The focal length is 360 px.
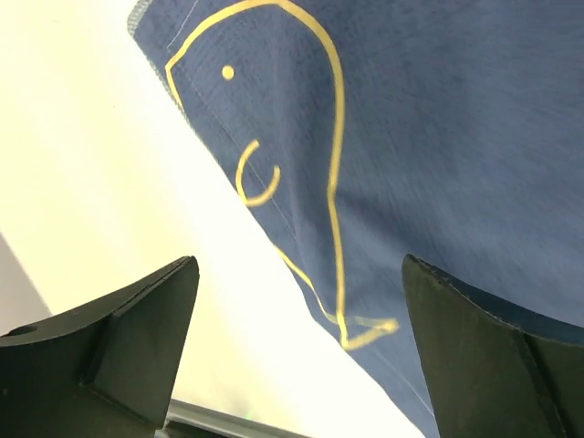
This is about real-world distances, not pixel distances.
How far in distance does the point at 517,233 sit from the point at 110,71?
0.25 metres

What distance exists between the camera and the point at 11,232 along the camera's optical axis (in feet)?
1.29

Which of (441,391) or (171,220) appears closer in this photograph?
(441,391)

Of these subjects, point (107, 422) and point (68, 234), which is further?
point (68, 234)

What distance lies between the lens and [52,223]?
344 millimetres

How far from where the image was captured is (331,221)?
0.648ft

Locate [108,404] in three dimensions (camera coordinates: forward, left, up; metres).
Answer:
(0.081, 0.043, -0.042)

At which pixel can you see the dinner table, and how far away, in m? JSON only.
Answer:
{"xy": [101, 174], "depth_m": 0.275}

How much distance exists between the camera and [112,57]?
21.8 cm

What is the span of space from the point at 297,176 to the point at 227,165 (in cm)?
4.6

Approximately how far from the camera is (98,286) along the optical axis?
1.184ft

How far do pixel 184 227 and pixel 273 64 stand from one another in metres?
0.14

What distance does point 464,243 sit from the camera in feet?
0.56

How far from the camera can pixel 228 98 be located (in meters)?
0.19

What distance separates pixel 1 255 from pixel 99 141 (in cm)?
31.4

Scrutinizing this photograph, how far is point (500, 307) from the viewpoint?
0.291 ft

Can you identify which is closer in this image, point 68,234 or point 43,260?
point 68,234

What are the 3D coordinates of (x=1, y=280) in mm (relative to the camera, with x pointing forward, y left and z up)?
(456, 382, -79)
